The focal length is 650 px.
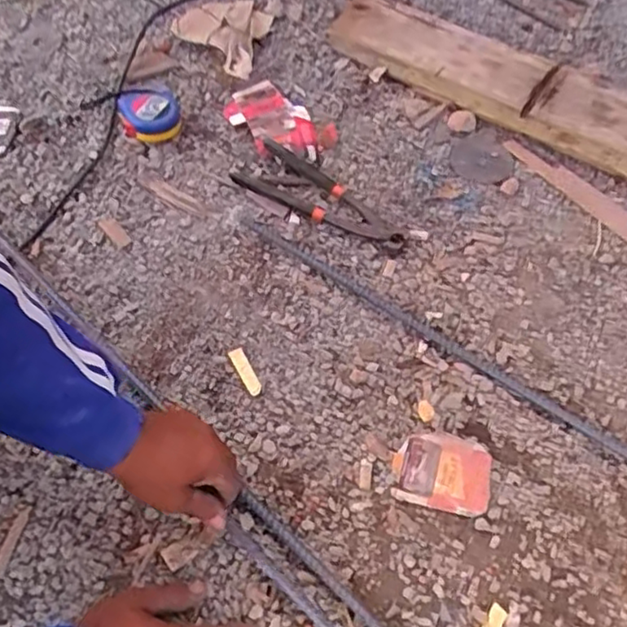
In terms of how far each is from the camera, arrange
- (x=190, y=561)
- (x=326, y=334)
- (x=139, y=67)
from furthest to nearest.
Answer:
(x=139, y=67), (x=326, y=334), (x=190, y=561)

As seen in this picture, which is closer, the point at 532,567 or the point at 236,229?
the point at 532,567

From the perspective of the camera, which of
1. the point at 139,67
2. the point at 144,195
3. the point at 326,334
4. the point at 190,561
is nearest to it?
the point at 190,561

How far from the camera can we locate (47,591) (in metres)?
0.572

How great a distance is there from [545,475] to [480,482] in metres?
0.065

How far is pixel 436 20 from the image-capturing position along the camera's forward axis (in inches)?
31.82

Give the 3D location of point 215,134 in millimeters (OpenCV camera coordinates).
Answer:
(-121, -220, 802)

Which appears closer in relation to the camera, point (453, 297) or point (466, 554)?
point (466, 554)

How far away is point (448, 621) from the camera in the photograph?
1.842ft

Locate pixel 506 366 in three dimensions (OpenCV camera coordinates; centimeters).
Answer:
(19.6, 5.4, 66.4)

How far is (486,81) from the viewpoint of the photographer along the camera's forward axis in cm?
77.5

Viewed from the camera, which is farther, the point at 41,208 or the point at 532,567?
the point at 41,208

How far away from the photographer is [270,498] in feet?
2.014

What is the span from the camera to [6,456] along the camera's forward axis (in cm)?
62.5

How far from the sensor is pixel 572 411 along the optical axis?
2.120ft

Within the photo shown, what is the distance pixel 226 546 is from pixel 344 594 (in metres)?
0.113

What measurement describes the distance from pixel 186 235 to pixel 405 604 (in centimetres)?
44.4

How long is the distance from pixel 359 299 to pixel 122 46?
1.578 ft

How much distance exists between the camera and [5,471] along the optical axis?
24.44 inches

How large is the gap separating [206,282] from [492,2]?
54.5cm

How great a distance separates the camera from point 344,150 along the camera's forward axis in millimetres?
791

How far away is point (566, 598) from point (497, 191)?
17.16 inches

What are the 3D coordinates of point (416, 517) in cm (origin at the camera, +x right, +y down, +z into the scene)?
(9.5, 18.9, 60.4)
